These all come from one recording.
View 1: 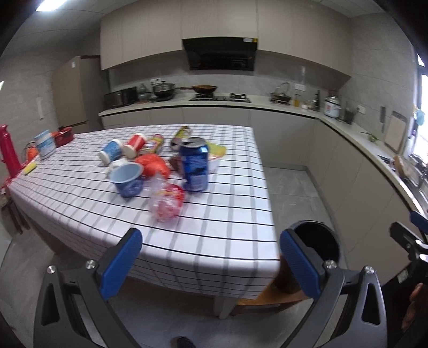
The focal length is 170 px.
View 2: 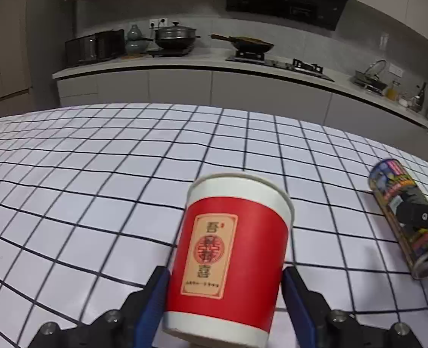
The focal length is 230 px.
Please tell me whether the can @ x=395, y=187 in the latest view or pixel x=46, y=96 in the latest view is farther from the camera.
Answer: pixel x=46, y=96 in the latest view
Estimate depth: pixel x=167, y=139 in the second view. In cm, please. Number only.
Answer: 30.2
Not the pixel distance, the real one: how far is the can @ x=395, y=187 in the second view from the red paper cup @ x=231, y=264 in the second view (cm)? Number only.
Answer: 19.6
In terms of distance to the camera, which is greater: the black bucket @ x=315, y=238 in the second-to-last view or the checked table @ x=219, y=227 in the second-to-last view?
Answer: black bucket
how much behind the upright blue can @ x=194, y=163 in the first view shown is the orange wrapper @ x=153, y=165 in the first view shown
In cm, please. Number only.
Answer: 6.7
